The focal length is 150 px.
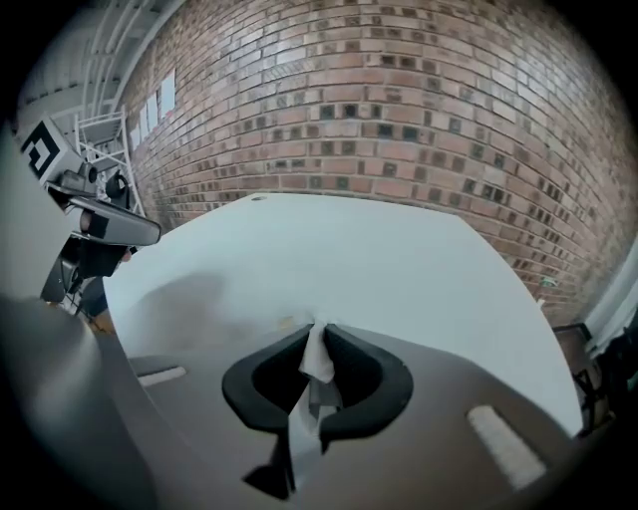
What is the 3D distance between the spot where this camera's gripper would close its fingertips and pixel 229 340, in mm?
90

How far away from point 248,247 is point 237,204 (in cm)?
32.2

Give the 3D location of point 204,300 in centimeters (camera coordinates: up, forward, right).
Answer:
(-5.7, 14.4, -13.4)

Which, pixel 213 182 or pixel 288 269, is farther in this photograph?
pixel 213 182

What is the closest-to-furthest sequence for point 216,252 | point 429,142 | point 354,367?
point 354,367 < point 216,252 < point 429,142

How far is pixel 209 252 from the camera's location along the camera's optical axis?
224 mm

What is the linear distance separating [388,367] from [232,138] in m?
0.825

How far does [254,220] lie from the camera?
13.24 inches

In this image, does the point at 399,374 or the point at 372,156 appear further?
the point at 372,156

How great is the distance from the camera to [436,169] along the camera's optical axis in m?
0.378

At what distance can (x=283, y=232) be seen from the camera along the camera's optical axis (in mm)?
281

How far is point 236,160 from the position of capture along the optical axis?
566mm

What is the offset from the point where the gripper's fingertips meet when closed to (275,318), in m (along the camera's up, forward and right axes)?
(-0.011, 0.026, -0.036)

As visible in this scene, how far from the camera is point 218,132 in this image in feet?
1.670

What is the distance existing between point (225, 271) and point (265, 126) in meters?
0.579

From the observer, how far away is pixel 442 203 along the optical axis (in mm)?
424

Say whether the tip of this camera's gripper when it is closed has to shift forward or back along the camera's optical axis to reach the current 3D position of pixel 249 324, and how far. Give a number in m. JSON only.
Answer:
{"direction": "forward", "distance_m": 0.020}

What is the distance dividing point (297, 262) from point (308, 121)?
1.654ft

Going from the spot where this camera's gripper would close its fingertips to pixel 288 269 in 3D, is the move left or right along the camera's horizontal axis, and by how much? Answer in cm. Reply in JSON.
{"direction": "left", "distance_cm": 3.6}

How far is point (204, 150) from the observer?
57.6 cm

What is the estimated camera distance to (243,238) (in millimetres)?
262

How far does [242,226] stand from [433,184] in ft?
1.889

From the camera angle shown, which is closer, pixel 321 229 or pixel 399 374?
pixel 399 374

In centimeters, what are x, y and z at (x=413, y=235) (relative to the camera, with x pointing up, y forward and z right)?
(3.1, 27.5, 18.6)

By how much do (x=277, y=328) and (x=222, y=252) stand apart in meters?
0.171

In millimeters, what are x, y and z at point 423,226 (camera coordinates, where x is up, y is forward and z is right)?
(58, 317, 243)

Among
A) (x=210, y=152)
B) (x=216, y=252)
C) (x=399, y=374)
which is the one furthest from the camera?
(x=210, y=152)
